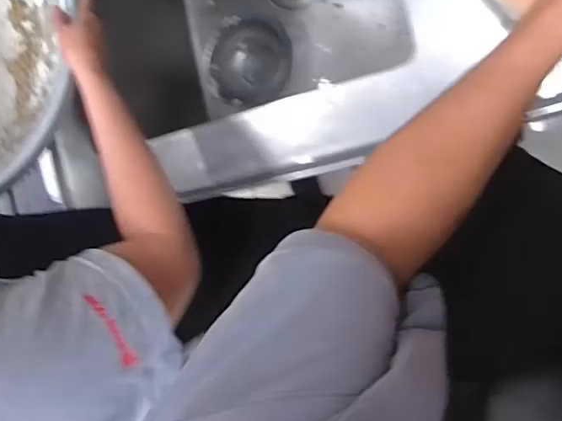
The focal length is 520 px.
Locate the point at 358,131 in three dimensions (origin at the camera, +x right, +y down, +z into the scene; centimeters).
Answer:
(9.1, -9.3, 59.9)

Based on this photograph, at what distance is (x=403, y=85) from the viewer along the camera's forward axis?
56.4 cm

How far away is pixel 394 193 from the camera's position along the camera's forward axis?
1.106 ft

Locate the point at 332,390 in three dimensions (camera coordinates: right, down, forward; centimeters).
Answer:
(1.8, 8.0, 21.9)

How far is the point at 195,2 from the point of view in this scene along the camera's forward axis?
1052 mm

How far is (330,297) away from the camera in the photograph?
29.2 centimetres

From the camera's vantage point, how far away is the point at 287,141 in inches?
24.97

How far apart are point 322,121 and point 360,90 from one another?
60mm

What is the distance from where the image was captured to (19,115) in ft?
2.44

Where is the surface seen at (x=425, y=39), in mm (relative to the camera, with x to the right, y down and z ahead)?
(159, -189, 537)

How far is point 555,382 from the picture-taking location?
21.3cm

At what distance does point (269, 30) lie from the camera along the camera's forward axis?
98.0cm

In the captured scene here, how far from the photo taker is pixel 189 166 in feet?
2.39
